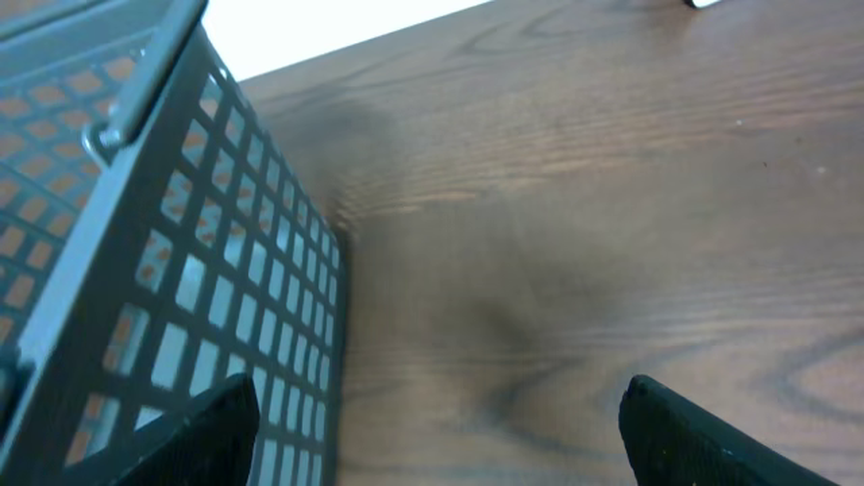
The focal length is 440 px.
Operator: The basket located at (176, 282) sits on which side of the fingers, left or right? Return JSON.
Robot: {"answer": "left"}
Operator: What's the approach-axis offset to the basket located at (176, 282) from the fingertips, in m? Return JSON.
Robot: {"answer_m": 0.102}
